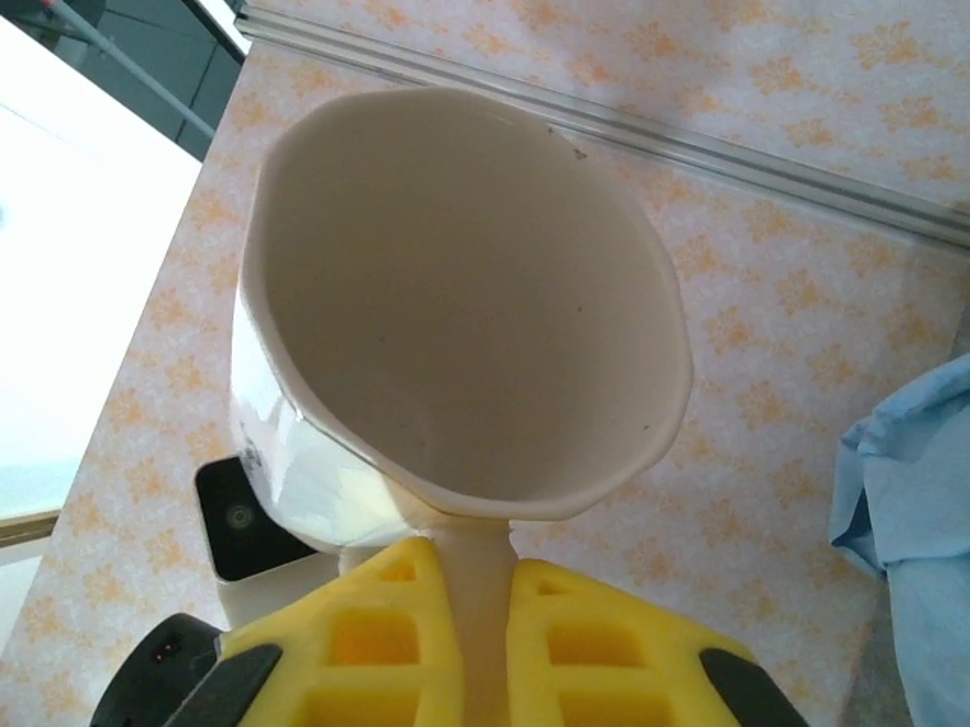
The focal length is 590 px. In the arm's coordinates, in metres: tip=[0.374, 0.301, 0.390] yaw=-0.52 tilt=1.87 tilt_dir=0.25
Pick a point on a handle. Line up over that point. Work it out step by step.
Handle: at (476, 552)
Where the gripper would land: (493, 581)
Gap right in the picture ≈ 0.003 m
Gap up in the picture ≈ -0.009 m, after correcting for the viewing angle (in raw pixels, the point is above the landing spot)
Picture right, in the arm's axes = (cos(yaw), sin(yaw)) = (cos(-0.52), sin(-0.52)) = (0.868, -0.497)
Picture up, in the arm's axes = (-sin(yaw), cos(yaw)) = (0.497, 0.868)
Move = gap right · picture right + gap up · picture up = 0.003 · (0.868, -0.497) + (-0.009) · (0.497, 0.868) = (-0.002, -0.009) m
New position = tip + move = (0.374, 0.301) + (-0.002, -0.009) = (0.372, 0.292) m
Distance to move = √((-0.002)² + (-0.009)²) = 0.009 m
Lined up before the move (within 0.02 m)? 0.009 < 0.02, so yes
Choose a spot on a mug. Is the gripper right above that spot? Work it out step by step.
Mug: at (463, 352)
Where the gripper would land: (493, 581)
Gap right in the picture ≈ 0.051 m, after correcting for the viewing angle (in raw pixels, the point is left of the landing spot)
Gap up in the picture ≈ 0.049 m
Picture right, in the arm's axes = (cos(yaw), sin(yaw)) = (cos(-0.52), sin(-0.52)) = (0.868, -0.497)
Picture up, in the arm's axes = (-sin(yaw), cos(yaw)) = (0.497, 0.868)
Move = gap right · picture right + gap up · picture up = 0.051 · (0.868, -0.497) + 0.049 · (0.497, 0.868) = (0.069, 0.017) m
New position = tip + move = (0.374, 0.301) + (0.069, 0.017) = (0.443, 0.318) m
Distance to move = √(0.069² + 0.017²) = 0.071 m
Lined up (within 0.02 m)? 0.071 ≥ 0.02, so no
